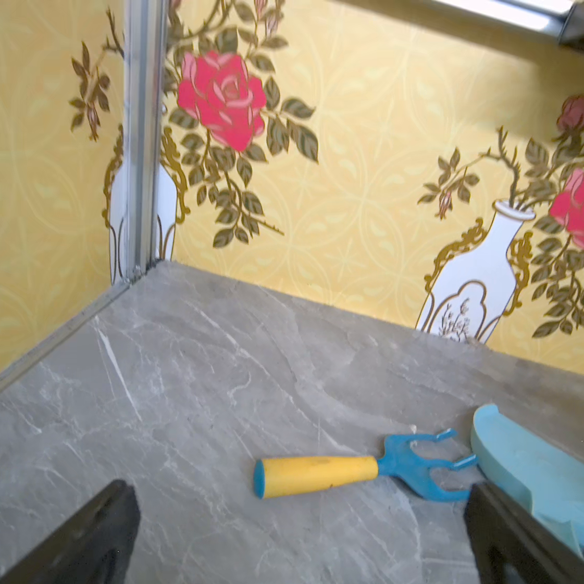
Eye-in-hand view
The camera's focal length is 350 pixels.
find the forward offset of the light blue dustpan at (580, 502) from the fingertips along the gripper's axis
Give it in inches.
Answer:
6.0
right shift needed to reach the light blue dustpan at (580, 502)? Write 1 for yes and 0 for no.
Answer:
1
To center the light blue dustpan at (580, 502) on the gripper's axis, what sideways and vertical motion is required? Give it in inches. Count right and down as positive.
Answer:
(10.6, 8.6)
